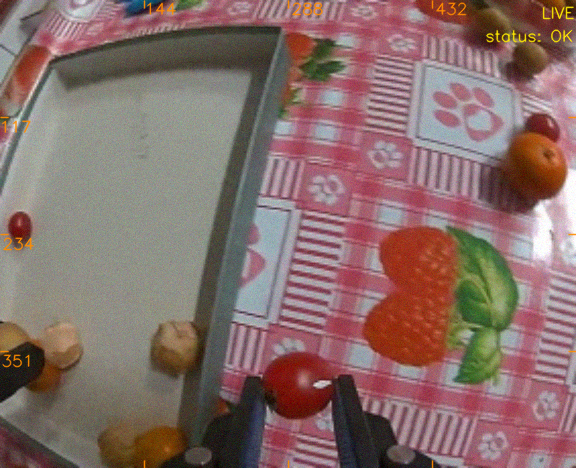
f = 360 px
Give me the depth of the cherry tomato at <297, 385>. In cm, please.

Approximately 10.5 cm.

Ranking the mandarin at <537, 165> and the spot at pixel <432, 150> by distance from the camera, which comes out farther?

That would be the spot at pixel <432, 150>.

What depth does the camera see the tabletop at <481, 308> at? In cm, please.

17.6 cm or so.

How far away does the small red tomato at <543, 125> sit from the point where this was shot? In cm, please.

The depth is 17.5 cm.

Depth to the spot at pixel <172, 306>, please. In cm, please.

Close to 20.3 cm.

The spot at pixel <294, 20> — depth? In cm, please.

It's about 24.2 cm away.

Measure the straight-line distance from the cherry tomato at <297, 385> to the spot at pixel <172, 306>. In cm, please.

About 12.2 cm apart.

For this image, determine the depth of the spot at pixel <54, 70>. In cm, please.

24.7 cm, roughly.

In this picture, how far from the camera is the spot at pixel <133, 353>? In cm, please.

20.2 cm or so.

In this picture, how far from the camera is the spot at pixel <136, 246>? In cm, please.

21.6 cm or so.

